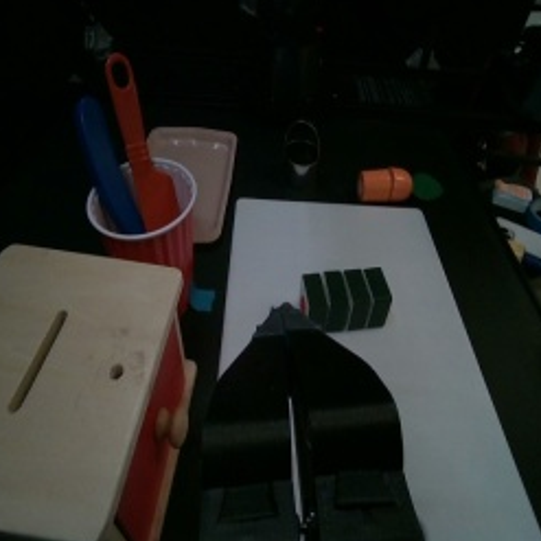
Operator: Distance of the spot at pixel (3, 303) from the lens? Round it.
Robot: approximately 26 cm
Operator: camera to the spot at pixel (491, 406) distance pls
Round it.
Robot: approximately 35 cm
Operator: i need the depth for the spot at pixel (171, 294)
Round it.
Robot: approximately 27 cm
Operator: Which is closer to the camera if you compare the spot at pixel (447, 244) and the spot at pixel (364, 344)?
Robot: the spot at pixel (364, 344)
